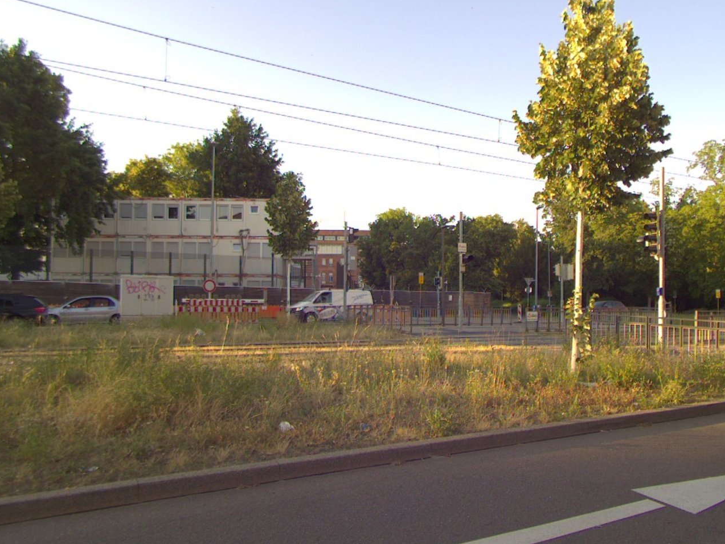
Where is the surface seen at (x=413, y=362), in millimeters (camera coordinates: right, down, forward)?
(864, 1487, 9509)

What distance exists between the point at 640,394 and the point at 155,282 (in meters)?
22.4

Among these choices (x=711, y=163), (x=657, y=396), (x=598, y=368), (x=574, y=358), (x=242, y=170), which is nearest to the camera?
(x=657, y=396)

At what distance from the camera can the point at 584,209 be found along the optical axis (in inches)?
379

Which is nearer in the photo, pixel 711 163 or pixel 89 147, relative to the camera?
pixel 89 147

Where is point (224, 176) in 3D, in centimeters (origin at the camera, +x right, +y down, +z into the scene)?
(-1249, -832, 5149)

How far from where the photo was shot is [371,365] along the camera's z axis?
8.39m

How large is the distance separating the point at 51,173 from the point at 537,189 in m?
34.5

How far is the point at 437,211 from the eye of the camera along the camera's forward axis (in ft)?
231

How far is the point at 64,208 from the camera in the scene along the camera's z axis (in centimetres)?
4104

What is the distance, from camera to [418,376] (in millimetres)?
7625

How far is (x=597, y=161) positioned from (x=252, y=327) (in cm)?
1361

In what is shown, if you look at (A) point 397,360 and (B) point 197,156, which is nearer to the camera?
(A) point 397,360

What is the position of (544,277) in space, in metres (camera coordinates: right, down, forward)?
(25.71, 0.81, 78.06)

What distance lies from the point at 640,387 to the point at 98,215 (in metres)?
39.3

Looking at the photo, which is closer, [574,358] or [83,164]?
[574,358]

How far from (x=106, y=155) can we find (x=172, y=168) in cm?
3352

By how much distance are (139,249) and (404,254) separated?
3757 centimetres

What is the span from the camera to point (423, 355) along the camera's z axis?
31.1 ft

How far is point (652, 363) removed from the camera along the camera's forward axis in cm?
867

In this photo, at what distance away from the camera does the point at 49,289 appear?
31.5 metres

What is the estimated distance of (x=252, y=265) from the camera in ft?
142

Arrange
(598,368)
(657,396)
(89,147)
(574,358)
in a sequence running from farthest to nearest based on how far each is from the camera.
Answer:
(89,147) > (574,358) > (598,368) > (657,396)
